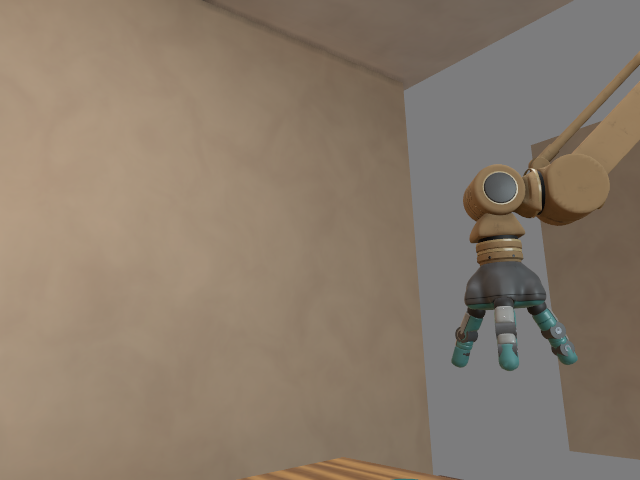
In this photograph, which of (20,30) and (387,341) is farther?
(387,341)

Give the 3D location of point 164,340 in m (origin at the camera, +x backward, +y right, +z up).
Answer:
(-2.523, -0.745, -0.481)

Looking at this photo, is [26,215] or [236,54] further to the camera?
[236,54]

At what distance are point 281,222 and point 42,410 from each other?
1531mm

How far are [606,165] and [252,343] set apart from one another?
230.7 centimetres

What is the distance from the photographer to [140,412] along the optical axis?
239.3 centimetres

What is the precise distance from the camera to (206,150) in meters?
2.860

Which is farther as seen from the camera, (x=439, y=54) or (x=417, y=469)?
(x=439, y=54)

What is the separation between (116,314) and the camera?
2405 mm

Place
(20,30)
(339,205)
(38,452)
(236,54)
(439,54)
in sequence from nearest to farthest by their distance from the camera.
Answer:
1. (38,452)
2. (20,30)
3. (236,54)
4. (339,205)
5. (439,54)

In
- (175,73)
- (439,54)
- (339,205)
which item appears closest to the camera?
(175,73)

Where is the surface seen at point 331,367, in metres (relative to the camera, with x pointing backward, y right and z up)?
(-3.127, 0.068, -0.757)

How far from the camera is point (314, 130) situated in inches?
133.49

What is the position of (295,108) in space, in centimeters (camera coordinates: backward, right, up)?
(-332.2, -15.5, 82.9)

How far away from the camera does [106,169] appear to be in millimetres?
2498

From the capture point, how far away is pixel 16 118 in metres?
2.291

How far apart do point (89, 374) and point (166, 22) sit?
1.856 meters

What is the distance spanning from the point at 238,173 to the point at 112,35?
931mm

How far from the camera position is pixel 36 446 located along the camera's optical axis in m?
2.116

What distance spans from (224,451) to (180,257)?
98.8 centimetres

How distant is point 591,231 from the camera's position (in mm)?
4907

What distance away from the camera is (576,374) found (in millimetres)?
4888

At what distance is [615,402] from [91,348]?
436.1cm
